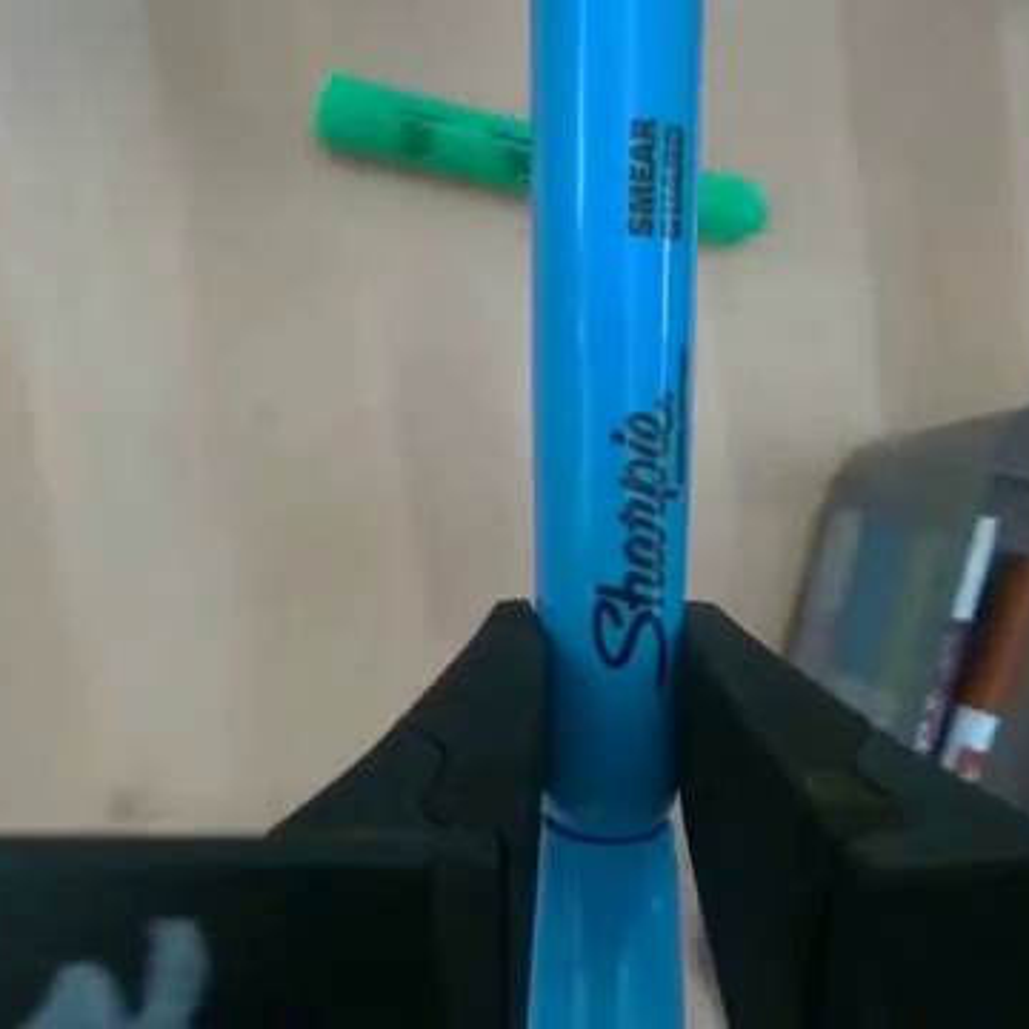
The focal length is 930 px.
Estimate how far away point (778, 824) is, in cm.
7.0
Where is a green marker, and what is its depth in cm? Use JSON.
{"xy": [395, 127], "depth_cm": 23.2}
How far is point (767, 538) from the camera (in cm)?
26.9
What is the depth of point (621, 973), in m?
0.10
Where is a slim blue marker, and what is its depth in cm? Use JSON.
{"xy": [633, 155], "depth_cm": 8.8}
